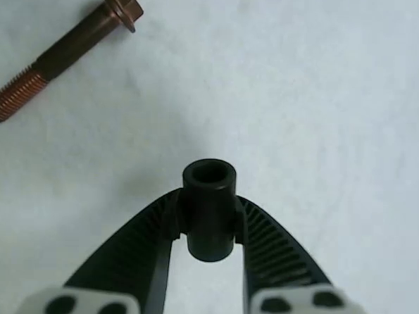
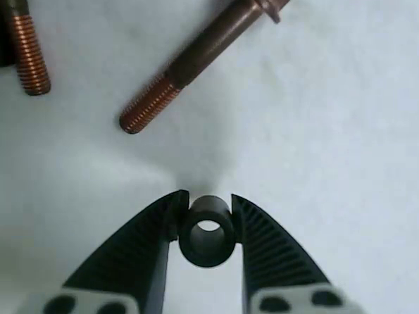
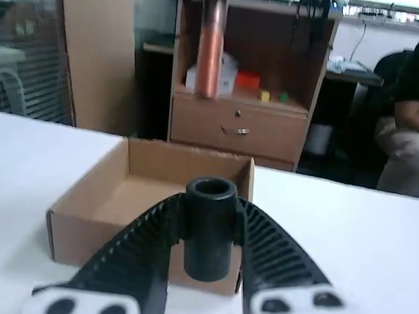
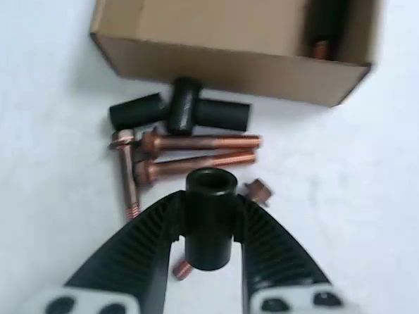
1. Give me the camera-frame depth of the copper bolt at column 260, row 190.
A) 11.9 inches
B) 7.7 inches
B
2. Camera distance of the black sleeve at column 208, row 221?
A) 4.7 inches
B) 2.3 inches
A
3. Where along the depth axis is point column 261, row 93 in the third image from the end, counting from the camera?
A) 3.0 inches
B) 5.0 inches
B
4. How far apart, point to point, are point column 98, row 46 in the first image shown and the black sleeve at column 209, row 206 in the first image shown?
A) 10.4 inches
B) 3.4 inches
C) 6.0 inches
B
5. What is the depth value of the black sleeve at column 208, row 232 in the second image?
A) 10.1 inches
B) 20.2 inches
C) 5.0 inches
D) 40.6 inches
C
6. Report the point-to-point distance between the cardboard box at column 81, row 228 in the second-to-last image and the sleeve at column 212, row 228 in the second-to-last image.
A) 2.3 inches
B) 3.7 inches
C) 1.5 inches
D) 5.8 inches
D
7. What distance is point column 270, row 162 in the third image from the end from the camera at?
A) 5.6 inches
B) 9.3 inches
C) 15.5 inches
A
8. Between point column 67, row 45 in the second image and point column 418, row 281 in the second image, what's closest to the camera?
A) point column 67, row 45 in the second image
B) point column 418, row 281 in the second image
A
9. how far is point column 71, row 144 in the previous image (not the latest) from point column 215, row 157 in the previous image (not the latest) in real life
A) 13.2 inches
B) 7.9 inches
B
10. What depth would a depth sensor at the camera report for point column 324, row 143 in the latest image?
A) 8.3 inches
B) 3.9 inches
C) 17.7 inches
A
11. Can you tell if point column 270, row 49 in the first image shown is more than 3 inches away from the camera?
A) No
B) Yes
B
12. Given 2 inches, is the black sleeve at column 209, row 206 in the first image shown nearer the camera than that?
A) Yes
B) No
B
